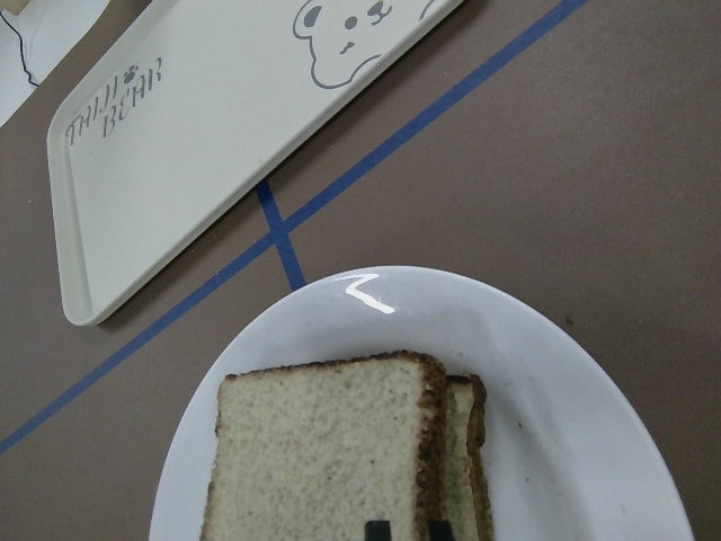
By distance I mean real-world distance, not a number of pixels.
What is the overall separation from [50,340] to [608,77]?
17.37 inches

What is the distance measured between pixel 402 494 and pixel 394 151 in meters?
0.195

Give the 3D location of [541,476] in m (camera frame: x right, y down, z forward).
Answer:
(0.066, 0.076, 0.190)

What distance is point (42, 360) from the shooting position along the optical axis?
1.381ft

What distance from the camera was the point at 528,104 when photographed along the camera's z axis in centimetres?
27.8

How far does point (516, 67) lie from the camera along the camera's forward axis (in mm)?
288

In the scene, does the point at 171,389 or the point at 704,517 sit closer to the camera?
the point at 704,517

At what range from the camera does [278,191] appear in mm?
343

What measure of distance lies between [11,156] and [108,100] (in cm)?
18.5

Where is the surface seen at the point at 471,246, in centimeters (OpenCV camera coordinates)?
(5.7, -1.2, 26.8)

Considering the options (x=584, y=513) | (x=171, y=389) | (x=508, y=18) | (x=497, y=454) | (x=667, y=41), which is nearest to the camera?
(x=584, y=513)

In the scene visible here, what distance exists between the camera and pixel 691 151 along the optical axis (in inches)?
9.05

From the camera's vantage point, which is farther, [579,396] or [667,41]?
[667,41]

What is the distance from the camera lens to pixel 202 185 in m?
0.384

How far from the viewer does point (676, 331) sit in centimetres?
20.9

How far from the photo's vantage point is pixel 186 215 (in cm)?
38.5

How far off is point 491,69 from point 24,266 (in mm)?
449

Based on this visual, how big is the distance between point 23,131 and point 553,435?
2.109ft

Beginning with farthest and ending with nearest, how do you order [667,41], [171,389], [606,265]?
[171,389], [667,41], [606,265]

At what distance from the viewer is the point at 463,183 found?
28.3 cm

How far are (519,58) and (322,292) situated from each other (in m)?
0.173

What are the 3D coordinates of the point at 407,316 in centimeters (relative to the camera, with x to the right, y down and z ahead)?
(2.0, 2.0, 22.2)

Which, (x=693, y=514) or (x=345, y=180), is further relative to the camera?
(x=345, y=180)
